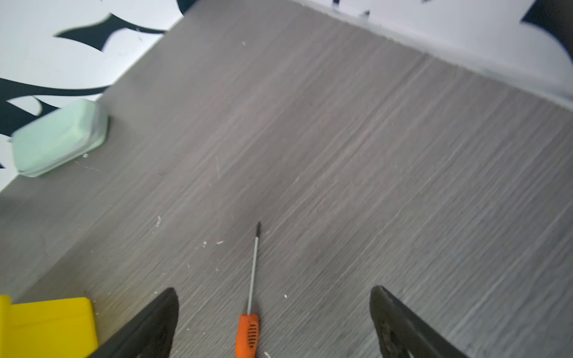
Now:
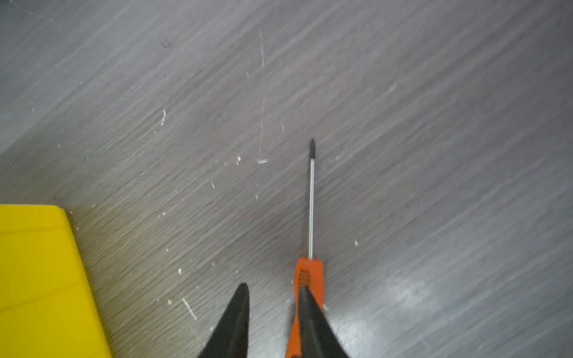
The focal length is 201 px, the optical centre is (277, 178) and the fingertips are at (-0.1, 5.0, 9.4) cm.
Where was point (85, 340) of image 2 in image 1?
out of view
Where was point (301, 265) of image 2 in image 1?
[241, 322]
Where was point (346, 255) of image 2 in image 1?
[279, 307]
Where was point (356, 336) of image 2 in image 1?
out of view
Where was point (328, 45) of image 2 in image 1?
[256, 158]
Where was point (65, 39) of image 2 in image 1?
[104, 180]
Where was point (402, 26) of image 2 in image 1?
[298, 140]
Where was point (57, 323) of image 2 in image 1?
out of view
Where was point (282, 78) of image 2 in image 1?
[230, 183]
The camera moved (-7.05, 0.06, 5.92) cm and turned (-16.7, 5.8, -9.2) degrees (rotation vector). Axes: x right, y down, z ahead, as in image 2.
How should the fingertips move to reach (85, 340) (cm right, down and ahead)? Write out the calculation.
Match in image 1: out of view, so can't triangulate
Depth ~ 13.0 cm
Right of the camera ~ -12.5 cm
Down from the camera ~ 9.9 cm
From the fingertips = (right, down, depth) - fingertips = (-12.5, 9.9, 13.0) - (-0.1, 5.0, 9.4) = (-12.4, 4.9, 3.6) cm
Between the fingers? no
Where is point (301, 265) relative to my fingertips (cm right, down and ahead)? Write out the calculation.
Match in image 1: (241, 322)
Lens distortion: small
Without the rotation = (241, 322) rotated by (16.7, -5.8, 9.2) degrees = (210, 242)
Disparity in x = 210 - 301 = -91 px
Pixels from centre = 210 - 277 = -67 px
Depth = (focal length * move right - pixels from centre * move ahead) / disparity = (201 * (-7.05) - (-67) * 5.92) / (-91) = (-1417.05 - (-396.64)) / (-91) = -1020.41 / (-91) = 11.2 cm
Right of the camera ~ 1.3 cm
Down from the camera ~ 4.5 cm
From the fingertips = (right, down, depth) - fingertips = (1.3, 4.5, 11.2) - (-0.1, 5.0, 9.4) = (1.4, -0.5, 1.8) cm
Between the fingers? no
